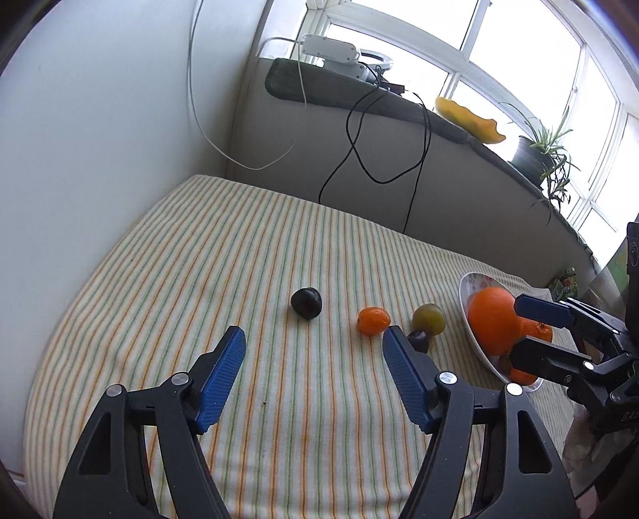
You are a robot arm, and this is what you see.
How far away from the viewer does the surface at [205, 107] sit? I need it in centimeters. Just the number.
27.7
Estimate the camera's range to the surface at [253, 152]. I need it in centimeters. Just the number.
45.2
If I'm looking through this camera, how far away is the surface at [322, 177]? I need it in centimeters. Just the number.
48.0
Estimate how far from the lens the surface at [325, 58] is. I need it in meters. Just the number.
0.361
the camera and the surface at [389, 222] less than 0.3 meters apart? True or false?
false
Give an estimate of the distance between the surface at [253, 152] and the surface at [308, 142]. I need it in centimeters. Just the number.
11.4
